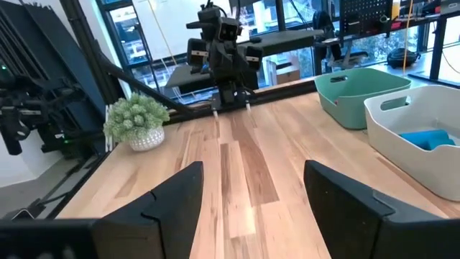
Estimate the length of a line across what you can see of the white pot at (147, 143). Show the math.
Real size ≈ 8.7 cm
Edges: (132, 148), (163, 133)
Size in the image = √((163 - 132)² + (148 - 133)²) = 34 px
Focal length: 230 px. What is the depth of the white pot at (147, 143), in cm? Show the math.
Depth = focal length × real size / size in the image = 230 × 8.7 / 34 = 58.9 cm
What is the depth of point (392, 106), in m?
0.427
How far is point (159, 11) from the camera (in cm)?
275.4
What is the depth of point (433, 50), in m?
2.892
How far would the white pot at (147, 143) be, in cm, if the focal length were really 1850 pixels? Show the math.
Depth = focal length × real size / size in the image = 1850 × 8.7 / 34 = 473.4 cm
